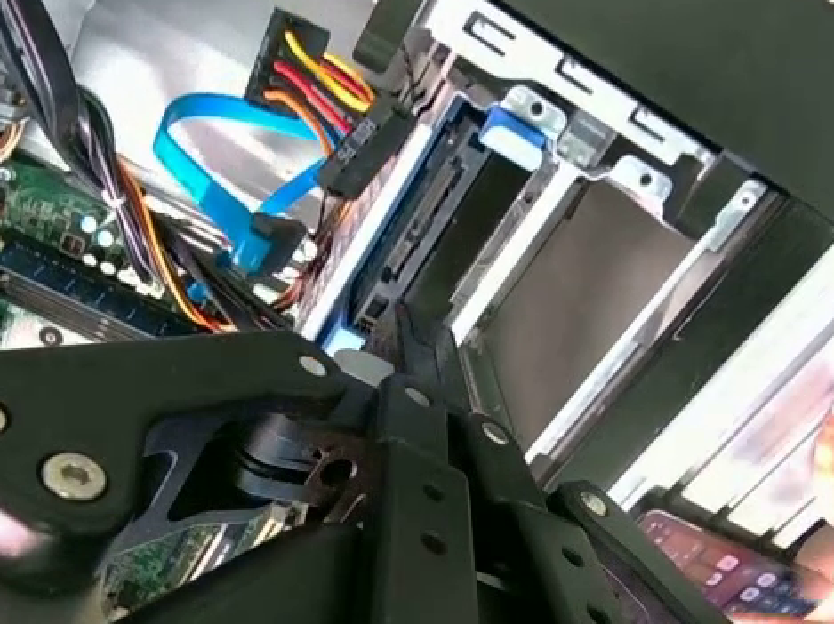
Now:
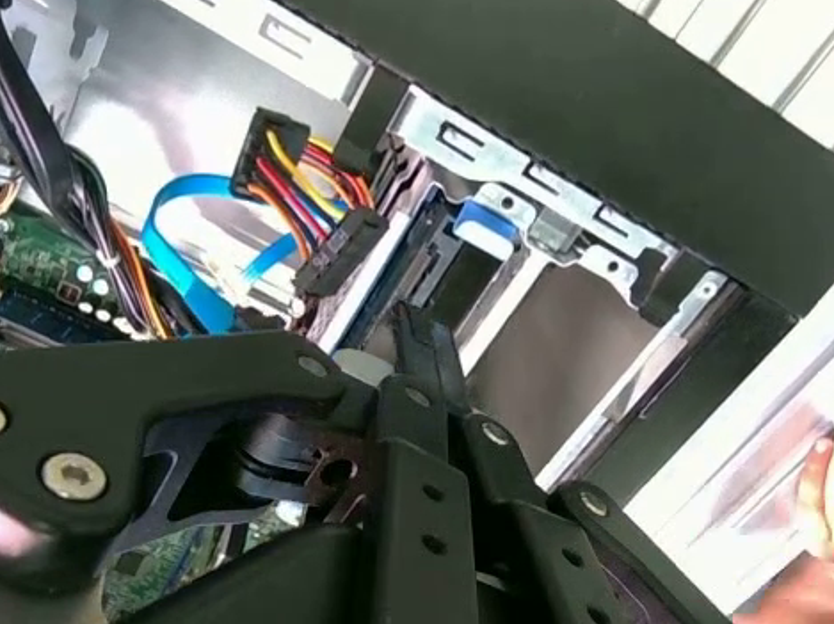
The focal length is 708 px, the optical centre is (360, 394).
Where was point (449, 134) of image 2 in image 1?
[478, 26]
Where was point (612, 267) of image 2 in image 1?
[645, 180]
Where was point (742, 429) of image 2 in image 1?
[758, 391]
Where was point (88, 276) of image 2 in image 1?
[92, 227]
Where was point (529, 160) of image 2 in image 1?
[562, 55]
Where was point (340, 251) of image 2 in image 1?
[366, 142]
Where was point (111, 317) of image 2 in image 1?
[116, 269]
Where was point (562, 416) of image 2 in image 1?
[584, 358]
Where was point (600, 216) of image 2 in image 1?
[635, 118]
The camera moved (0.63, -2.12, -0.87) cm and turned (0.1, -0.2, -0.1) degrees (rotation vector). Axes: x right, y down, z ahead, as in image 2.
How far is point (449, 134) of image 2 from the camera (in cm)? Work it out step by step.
Match in image 1: (478, 26)
Lens distortion: small
Corrected for the turn = (478, 26) rotated by (-0.1, 0.2, 0.1) degrees = (481, 28)
Shift in y = 28 - 134 = -106 px
Pixels from centre = 28 - 394 = -366 px
Depth = (focal length · move down - pixels from centre · move ahead) / shift = (708 · (-2.12) - (-366) · (-0.87)) / (-106) = (-1500.96 - 318.42) / (-106) = -1819.38 / (-106) = 17.2 cm
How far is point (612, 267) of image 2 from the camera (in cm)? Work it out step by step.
Match in image 1: (645, 180)
Lens distortion: small
Corrected for the turn = (645, 180) rotated by (-0.1, 0.2, 0.1) degrees = (648, 182)
Shift in y = 182 - 267 = -85 px
Pixels from centre = 182 - 394 = -212 px
Depth = (focal length · move down - pixels from centre · move ahead) / shift = (708 · (-2.12) - (-212) · (-0.87)) / (-85) = (-1500.96 - 184.44) / (-85) = -1685.4 / (-85) = 19.8 cm
